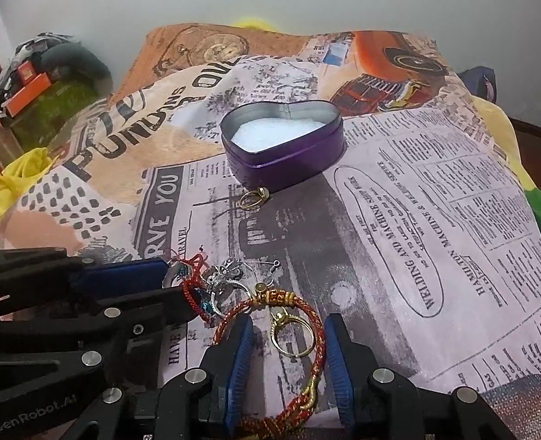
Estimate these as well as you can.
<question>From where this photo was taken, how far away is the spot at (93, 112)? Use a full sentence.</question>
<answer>Along the camera's viewing axis, the spot at (93, 112) is 0.886 m out.</answer>
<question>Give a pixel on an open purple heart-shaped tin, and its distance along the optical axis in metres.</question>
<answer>(285, 158), 0.187 m</answer>
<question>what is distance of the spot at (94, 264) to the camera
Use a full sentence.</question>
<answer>From where the picture was taken, the spot at (94, 264) is about 0.126 m away.</answer>
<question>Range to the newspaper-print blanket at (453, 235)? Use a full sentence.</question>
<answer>From the viewpoint of this photo, the newspaper-print blanket at (453, 235) is 0.138 m away.</answer>
